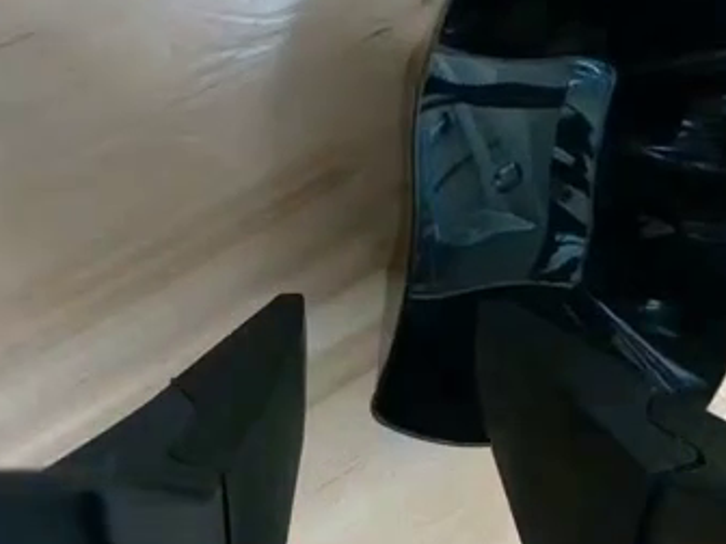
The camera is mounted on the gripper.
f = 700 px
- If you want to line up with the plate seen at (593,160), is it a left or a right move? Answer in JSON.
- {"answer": "right"}
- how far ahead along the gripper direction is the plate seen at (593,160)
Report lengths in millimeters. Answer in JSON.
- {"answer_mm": 47}
